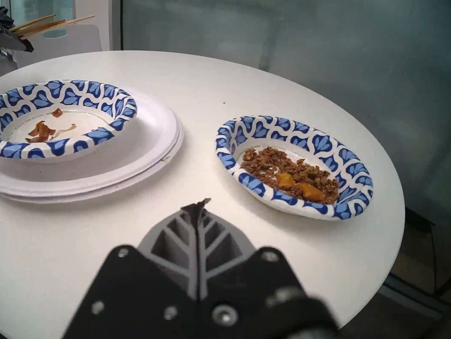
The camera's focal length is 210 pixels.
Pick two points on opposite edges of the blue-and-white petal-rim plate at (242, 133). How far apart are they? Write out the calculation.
True size ≈ 16.7 cm
Edge pixels: (216, 145), (373, 190)
Size in the image = sqrt((373 - 216)^2 + (190 - 145)^2) = 163 px
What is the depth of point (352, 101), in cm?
66.7
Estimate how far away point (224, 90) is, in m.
0.499
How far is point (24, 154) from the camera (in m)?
0.149
